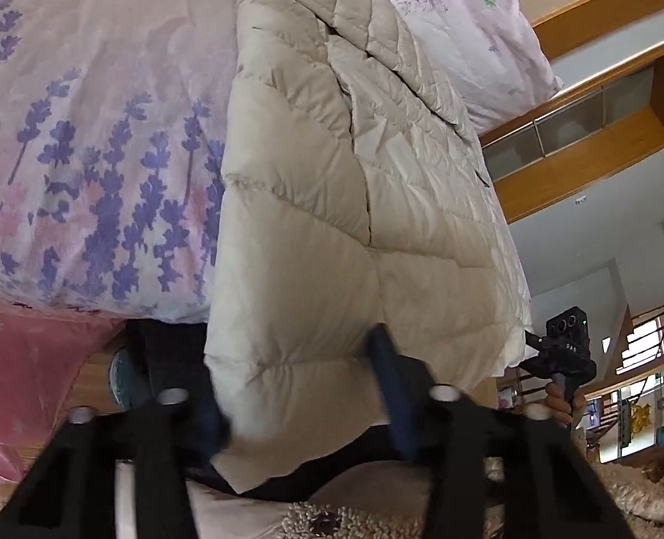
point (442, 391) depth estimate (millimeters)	81
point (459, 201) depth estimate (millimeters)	249
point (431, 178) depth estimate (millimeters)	215
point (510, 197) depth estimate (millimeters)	1547
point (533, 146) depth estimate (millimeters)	1421
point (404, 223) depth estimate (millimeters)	150
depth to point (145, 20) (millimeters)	88
